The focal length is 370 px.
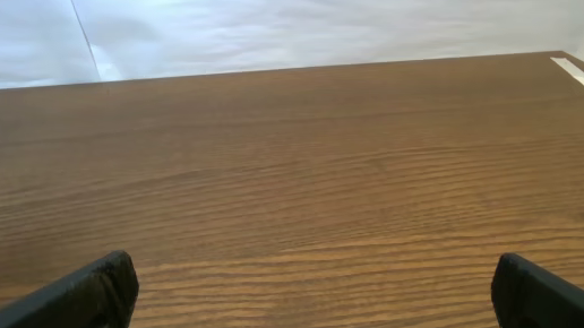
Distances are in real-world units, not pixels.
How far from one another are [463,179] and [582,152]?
159mm

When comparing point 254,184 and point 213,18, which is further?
point 213,18

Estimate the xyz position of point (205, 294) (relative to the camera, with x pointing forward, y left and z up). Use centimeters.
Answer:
(28.2, 6.4, -9.8)

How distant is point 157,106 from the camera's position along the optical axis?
52.9cm

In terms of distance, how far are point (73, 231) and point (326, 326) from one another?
24.2 centimetres

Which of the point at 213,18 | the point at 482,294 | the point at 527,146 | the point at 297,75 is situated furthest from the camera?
the point at 297,75

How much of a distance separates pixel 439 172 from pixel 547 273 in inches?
12.63

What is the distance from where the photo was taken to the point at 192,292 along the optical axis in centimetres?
28.4

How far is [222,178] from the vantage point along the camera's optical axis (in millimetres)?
394

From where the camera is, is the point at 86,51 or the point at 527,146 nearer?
the point at 527,146

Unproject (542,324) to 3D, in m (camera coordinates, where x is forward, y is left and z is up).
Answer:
(0.073, -0.051, -0.033)

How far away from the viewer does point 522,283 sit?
81mm

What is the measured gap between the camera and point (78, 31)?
1.829 ft

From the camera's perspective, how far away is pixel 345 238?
0.32 m

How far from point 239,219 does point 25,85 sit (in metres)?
0.49

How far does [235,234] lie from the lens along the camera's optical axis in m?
0.33

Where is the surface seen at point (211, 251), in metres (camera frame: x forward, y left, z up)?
(0.315, 0.067, -0.073)

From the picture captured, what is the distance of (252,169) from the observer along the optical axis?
40.4 cm

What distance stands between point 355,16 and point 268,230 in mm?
400

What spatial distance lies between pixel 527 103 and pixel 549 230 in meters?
0.25

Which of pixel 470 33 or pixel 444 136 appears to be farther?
pixel 470 33

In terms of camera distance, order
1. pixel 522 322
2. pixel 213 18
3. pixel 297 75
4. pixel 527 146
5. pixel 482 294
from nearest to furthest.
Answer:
1. pixel 522 322
2. pixel 482 294
3. pixel 527 146
4. pixel 213 18
5. pixel 297 75

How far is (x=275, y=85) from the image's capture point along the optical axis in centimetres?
57.0
